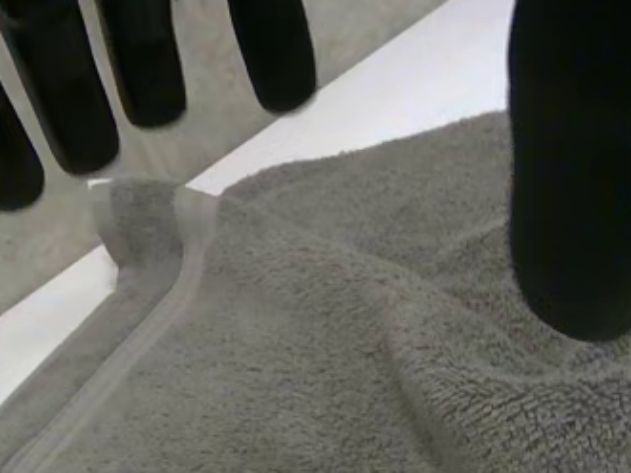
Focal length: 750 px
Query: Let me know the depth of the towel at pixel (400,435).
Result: 275 mm
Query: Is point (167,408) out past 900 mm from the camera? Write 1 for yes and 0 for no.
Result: 0
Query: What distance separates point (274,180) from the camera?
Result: 553 mm
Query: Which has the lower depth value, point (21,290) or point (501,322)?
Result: point (501,322)
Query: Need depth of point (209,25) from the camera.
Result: 734 mm
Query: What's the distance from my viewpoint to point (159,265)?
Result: 509 mm
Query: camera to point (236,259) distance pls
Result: 439 mm
